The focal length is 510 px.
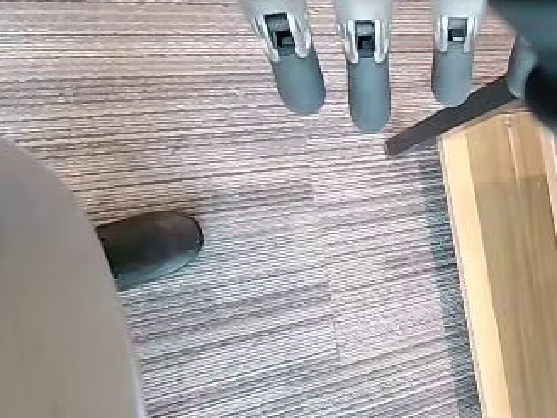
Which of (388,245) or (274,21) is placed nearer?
(274,21)

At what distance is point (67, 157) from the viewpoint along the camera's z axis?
535 mm

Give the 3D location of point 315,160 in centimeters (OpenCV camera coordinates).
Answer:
(4.4, -5.6, 58.1)

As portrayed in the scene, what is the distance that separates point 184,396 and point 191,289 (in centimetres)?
10.5

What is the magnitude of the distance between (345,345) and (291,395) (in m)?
0.08

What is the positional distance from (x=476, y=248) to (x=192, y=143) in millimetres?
315

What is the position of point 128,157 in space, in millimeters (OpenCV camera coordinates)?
(-141, -52, 544)

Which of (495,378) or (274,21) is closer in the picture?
(274,21)

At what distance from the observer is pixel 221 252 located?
55.8cm

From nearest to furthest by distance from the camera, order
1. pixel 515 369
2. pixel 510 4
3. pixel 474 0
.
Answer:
pixel 510 4 → pixel 474 0 → pixel 515 369

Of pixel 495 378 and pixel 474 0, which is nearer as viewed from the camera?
pixel 474 0

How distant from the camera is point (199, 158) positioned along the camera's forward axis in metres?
0.56

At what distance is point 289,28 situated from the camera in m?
0.13

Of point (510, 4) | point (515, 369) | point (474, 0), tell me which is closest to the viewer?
point (510, 4)

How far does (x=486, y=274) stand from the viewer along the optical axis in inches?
19.89

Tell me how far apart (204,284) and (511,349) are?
326 millimetres

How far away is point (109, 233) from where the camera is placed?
50.5 centimetres

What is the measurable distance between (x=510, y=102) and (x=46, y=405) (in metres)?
0.35

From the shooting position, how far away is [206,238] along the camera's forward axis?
1.823 ft

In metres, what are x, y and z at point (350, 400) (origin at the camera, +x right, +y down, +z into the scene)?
(0.083, 0.214, 0.576)

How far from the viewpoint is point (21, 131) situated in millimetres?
527

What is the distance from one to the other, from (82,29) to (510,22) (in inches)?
21.60

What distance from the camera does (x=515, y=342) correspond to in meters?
0.50
